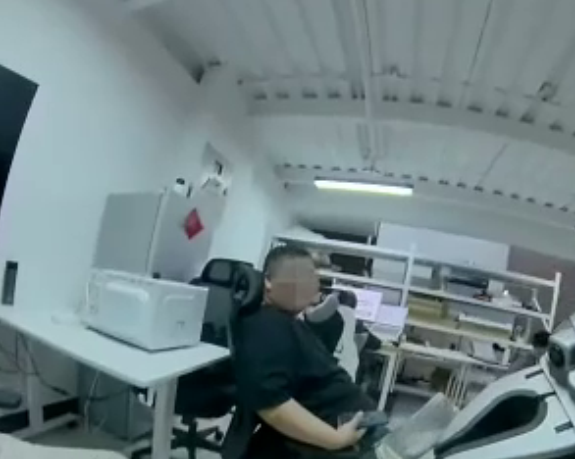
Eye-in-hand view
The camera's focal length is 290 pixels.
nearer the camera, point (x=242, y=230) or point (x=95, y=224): point (x=95, y=224)
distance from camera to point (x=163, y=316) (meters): 1.2
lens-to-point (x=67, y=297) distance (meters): 1.9
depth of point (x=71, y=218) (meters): 2.0
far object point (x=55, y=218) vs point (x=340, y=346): point (x=340, y=346)
